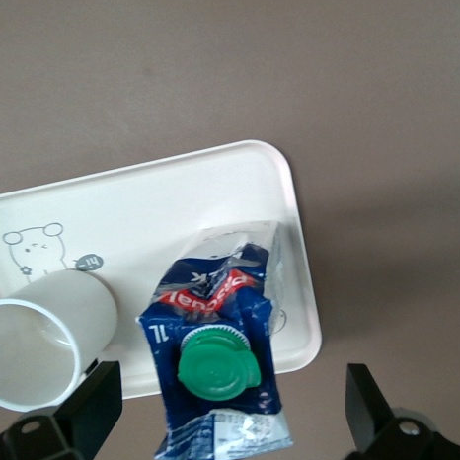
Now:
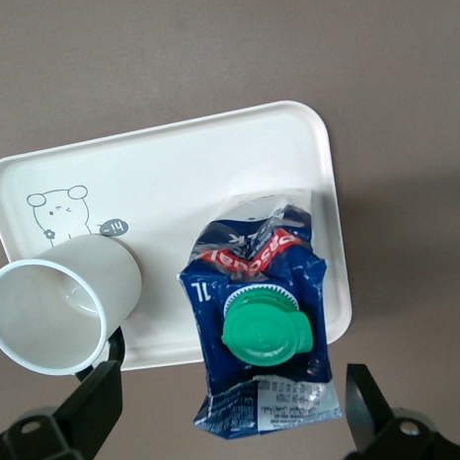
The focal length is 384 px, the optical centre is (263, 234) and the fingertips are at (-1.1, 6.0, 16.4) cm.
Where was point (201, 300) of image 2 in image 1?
[159, 341]
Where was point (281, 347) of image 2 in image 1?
[233, 383]
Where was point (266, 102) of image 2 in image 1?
[230, 141]
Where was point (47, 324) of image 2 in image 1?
[23, 360]
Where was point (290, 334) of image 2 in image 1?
[239, 370]
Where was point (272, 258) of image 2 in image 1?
[226, 298]
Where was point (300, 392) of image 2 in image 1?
[253, 423]
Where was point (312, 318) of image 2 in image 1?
[260, 354]
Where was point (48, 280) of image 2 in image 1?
[24, 317]
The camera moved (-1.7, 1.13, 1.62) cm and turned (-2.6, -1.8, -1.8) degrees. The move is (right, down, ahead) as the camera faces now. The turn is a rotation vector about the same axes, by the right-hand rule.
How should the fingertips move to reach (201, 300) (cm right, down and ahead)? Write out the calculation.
In image 1: (159, 341)
Lens distortion: small
With the camera's turn undone = (159, 341) rotated by (2.6, 1.8, 1.8) degrees = (170, 319)
Parallax in x = 170 − 201 = -31 px
Pixels from centre = 170 − 263 = -93 px
Depth = (focal length × move right − pixels from centre × move ahead) ÷ parallax = (384 × (-1.7) − (-93) × 1.62) ÷ (-31) = (-652.8 − (-150.66)) ÷ (-31) = -502.14 ÷ (-31) = 16.2 cm
Right of the camera = (x − centre x) × depth ÷ focal length = (201 − 263) × 16.2 ÷ 384 = -2.6 cm
Down from the camera = (y − centre y) × depth ÷ focal length = (300 − 234) × 16.2 ÷ 384 = 2.8 cm
From the fingertips = (right, down, depth) − fingertips = (-2.6, 2.8, 16.2) − (-1.1, 6.0, 16.4) = (-1.5, -3.2, -0.2) cm
Between the fingers? no
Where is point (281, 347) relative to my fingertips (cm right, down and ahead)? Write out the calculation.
In image 1: (233, 383)
Lens distortion: small
With the camera's turn undone = (233, 383) rotated by (2.6, 1.8, 1.8) degrees = (241, 362)
Parallax in x = 241 − 281 = -40 px
Pixels from centre = 241 − 263 = -22 px
Depth = (focal length × move right − pixels from centre × move ahead) ÷ parallax = (384 × (-1.7) − (-22) × 1.62) ÷ (-40) = (-652.8 − (-35.64)) ÷ (-40) = -617.16 ÷ (-40) = 15.4 cm
Right of the camera = (x − centre x) × depth ÷ focal length = (281 − 263) × 15.4 ÷ 384 = 0.7 cm
Down from the camera = (y − centre y) × depth ÷ focal length = (347 − 234) × 15.4 ÷ 384 = 4.5 cm
From the fingertips = (right, down, depth) − fingertips = (0.7, 4.5, 15.4) − (-1.1, 6.0, 16.4) = (1.8, -1.5, -1.0) cm
Between the fingers? maybe
